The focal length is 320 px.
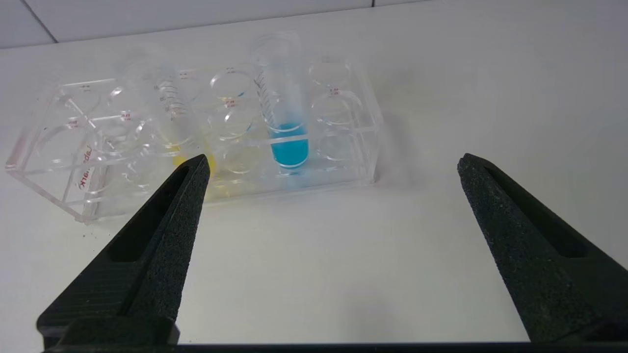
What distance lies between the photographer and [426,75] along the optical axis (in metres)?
0.34

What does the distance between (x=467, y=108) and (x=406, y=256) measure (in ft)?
0.57

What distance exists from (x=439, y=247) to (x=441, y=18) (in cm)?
30.5

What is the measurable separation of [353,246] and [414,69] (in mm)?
216

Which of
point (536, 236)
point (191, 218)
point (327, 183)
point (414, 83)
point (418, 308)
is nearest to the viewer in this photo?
point (536, 236)

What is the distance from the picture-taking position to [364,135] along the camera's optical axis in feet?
0.97

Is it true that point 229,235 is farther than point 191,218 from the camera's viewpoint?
Yes

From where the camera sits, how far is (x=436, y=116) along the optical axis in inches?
12.24

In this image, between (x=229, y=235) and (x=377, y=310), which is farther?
(x=229, y=235)

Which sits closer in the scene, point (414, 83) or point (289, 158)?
point (289, 158)

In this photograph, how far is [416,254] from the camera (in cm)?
23.9

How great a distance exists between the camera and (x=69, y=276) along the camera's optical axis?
0.24 meters

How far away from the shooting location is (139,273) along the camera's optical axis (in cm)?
6.8

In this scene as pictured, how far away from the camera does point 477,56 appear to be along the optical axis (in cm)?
35.7

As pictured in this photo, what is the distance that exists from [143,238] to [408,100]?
0.30 m

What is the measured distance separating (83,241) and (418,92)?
13.19 inches

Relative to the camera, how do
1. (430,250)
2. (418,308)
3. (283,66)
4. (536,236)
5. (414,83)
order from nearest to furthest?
(536,236) < (283,66) < (418,308) < (430,250) < (414,83)

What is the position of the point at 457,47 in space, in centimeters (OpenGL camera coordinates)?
(17.1, 14.8, -36.7)

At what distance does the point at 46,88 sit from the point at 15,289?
22.7cm

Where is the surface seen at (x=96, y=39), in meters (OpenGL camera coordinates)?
(-0.269, 0.168, -0.393)

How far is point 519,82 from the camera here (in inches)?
13.13

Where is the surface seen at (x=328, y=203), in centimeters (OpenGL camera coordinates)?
(1.5, -2.4, -26.4)

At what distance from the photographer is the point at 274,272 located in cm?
23.5
